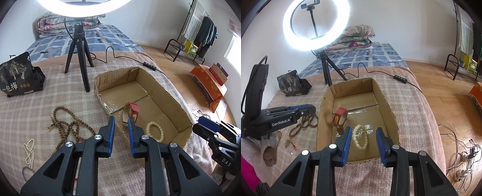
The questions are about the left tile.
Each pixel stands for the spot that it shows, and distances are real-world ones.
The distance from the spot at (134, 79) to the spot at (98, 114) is 18 centimeters.
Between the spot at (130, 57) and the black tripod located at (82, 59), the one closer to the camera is the black tripod located at (82, 59).
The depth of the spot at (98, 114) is 24 centimeters.
